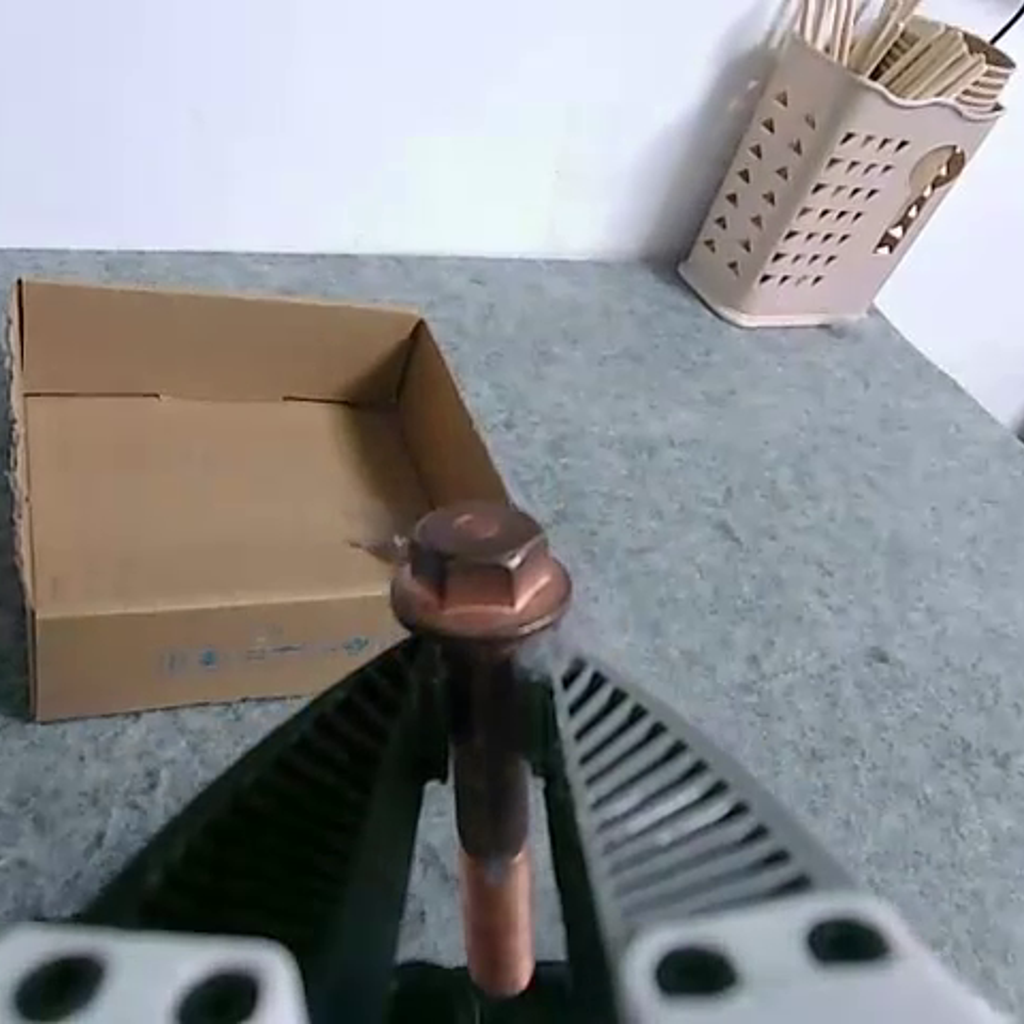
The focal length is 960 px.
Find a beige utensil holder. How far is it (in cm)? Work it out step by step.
Pixel: (850, 171)
Edges: (776, 324), (886, 92)
Apparent size = √((886 - 776)² + (324 - 92)²) = 257 px
Actual size ≈ 15.2 cm
Distance = focal length × actual size / apparent size = 960 × 15.2 / 257 = 56.8 cm
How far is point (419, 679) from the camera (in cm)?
11.6
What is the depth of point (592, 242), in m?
0.605
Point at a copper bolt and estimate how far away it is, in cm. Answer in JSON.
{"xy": [483, 587], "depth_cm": 11.0}
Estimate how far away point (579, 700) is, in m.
0.109
